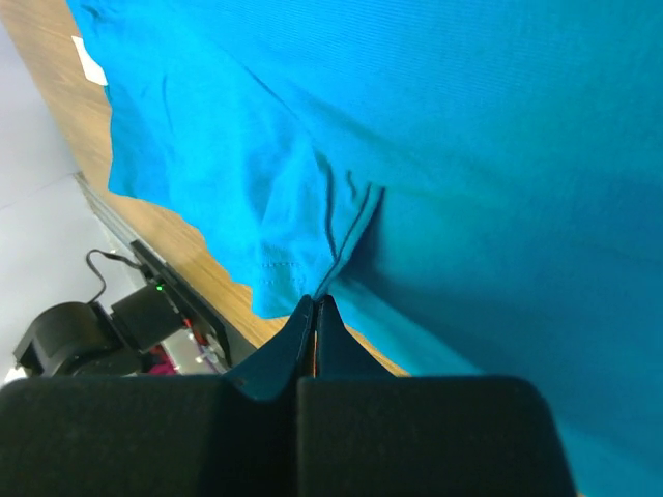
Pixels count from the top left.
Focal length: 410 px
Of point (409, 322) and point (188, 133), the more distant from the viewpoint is point (188, 133).
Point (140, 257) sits 48 cm from the camera.
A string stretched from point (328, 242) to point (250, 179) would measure 5 cm.
